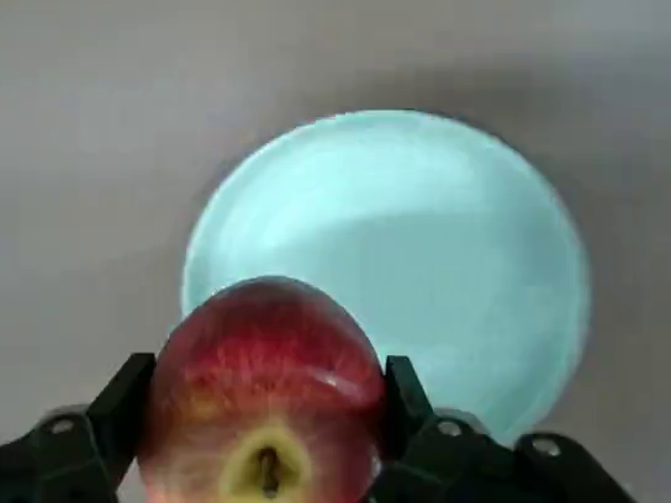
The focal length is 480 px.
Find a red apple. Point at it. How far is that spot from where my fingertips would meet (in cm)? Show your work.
Where the fingertips would meet: pixel (272, 369), depth ≈ 15.6 cm
Red apple: pixel (265, 398), depth ≈ 11.4 cm
Forward = object depth − fingertip depth = 11.4 − 15.6 = -4.2 cm
Right of the fingertips ≈ 0.1 cm
Down from the fingertips ≈ -0.6 cm
Distance = √(forward² + right² + down²) = √((-4.2)² + 0.1² + (-0.6)²) = 4.2 cm
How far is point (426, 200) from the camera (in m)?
0.242
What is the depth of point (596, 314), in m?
0.255
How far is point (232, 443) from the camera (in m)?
0.113
